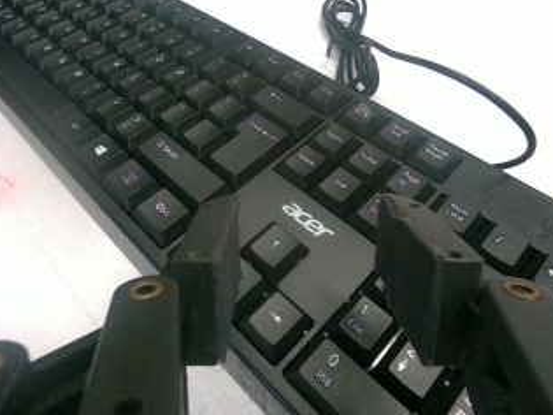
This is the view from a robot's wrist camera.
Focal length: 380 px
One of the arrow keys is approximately 1.8 centimeters in width.
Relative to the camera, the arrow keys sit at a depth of 14.0 centimeters.
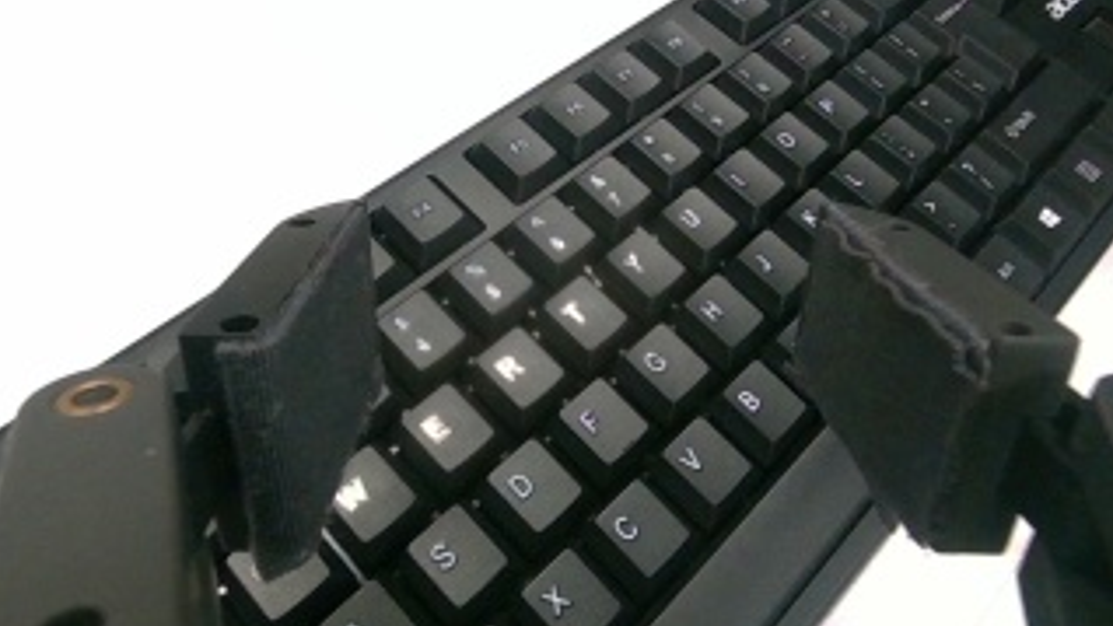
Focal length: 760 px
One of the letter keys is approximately 1.6 centimeters in width.
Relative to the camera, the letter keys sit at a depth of 14.7 centimeters.
